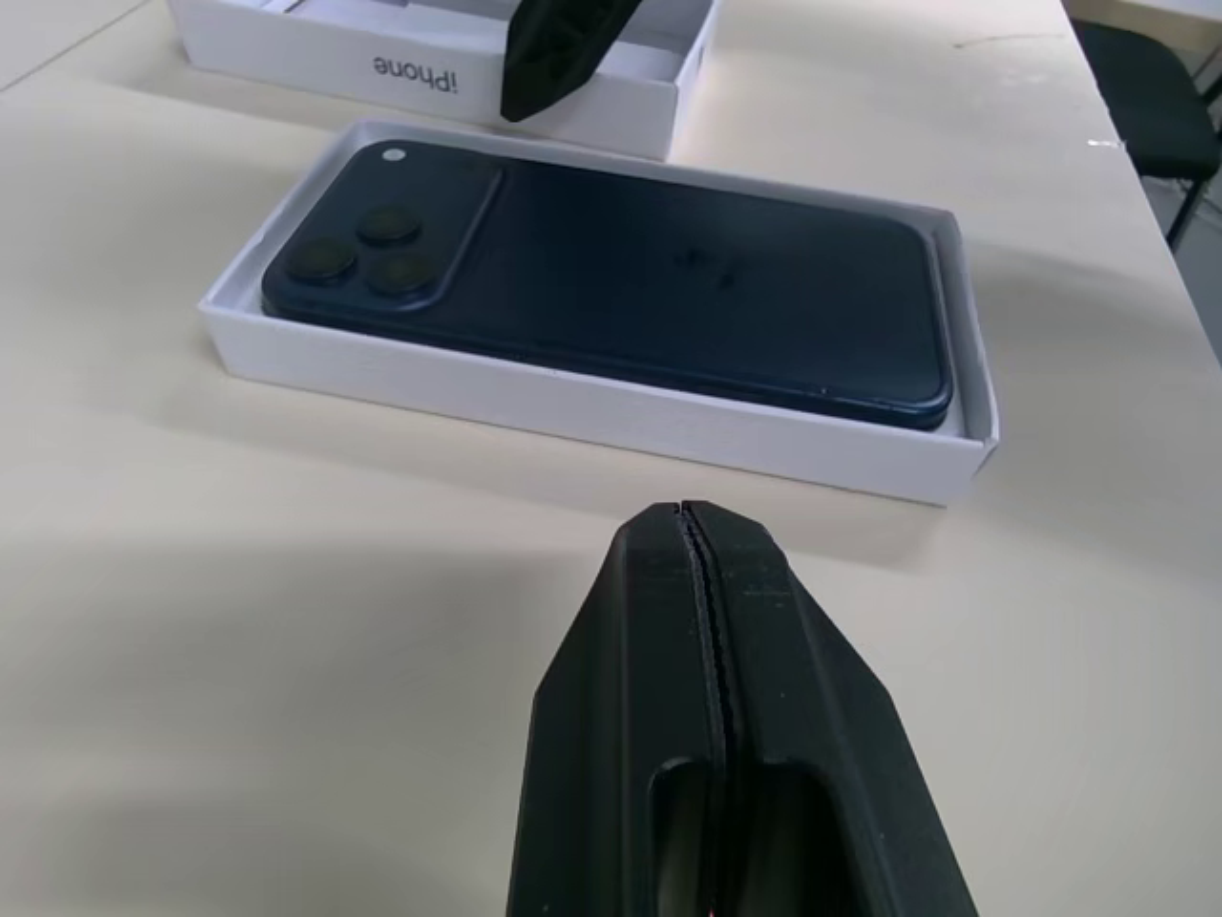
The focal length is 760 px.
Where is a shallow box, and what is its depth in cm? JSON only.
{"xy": [575, 398], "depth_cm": 16.2}
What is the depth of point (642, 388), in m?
0.157
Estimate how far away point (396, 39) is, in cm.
24.3
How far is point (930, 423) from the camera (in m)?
0.163
